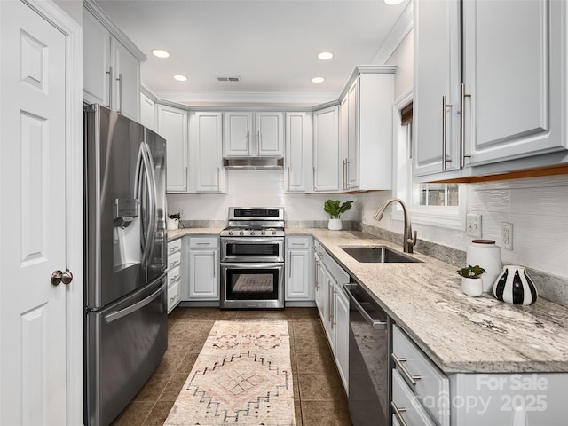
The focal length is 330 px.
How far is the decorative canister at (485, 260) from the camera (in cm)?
130.8
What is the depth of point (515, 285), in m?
1.165
